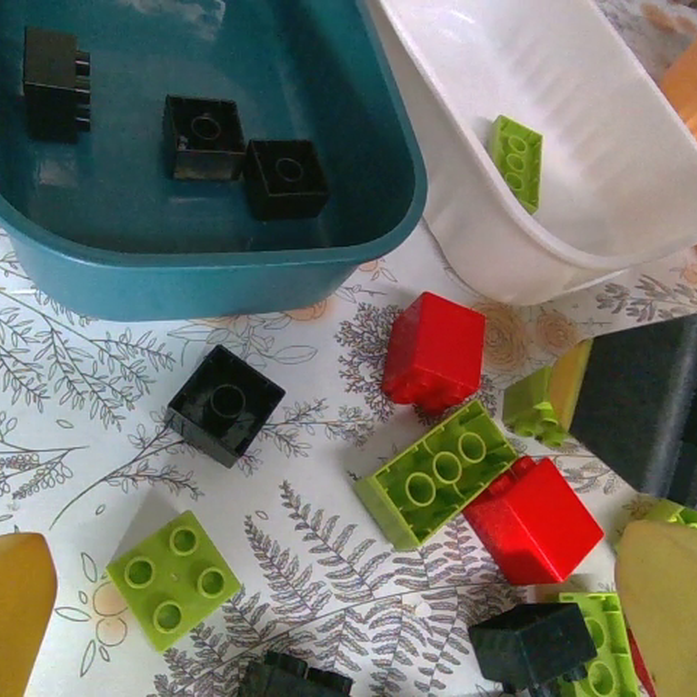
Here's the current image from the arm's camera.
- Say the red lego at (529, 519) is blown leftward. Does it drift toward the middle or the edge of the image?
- The middle
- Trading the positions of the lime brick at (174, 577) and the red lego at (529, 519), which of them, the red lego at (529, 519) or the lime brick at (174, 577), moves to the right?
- The lime brick
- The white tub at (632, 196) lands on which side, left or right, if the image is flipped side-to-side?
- Left
